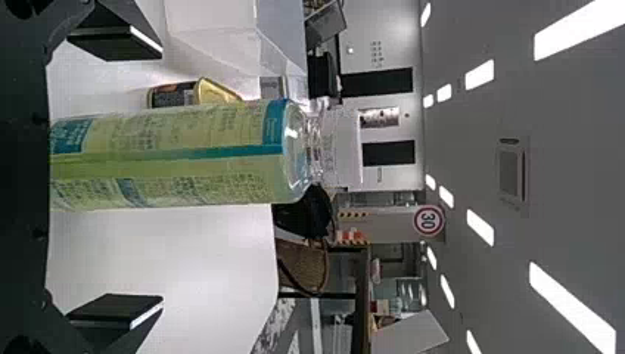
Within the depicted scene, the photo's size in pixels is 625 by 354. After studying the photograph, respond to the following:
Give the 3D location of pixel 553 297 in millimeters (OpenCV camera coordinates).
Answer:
(2137, 1099, 2863)

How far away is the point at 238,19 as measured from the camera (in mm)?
291

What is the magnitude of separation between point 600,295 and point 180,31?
10.486ft

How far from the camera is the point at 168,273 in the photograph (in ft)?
0.986

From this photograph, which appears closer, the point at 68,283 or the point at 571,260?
the point at 68,283

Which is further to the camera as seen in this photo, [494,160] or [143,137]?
[494,160]

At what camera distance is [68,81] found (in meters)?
0.207

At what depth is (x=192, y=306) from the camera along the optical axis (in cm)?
33.6

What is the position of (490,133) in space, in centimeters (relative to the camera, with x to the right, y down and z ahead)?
(218.9, -53.4, 402.3)

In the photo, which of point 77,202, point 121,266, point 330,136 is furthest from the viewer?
point 121,266

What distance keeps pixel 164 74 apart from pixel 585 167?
3.100 m

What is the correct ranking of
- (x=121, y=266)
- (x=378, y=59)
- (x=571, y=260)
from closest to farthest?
(x=121, y=266)
(x=571, y=260)
(x=378, y=59)

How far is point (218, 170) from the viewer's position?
152mm

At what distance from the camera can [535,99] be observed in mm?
3073

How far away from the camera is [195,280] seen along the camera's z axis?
0.345m

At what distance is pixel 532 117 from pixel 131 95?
370.5cm

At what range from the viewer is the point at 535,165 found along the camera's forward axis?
3099 mm

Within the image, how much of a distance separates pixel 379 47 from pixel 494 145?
413.6 cm

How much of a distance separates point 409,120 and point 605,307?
5205mm

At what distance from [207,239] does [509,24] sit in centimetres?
422.0

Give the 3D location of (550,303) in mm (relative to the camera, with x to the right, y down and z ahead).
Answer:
(2156, 1177, 2924)

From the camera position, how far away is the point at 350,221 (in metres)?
5.296

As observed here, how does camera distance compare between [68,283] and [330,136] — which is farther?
[68,283]
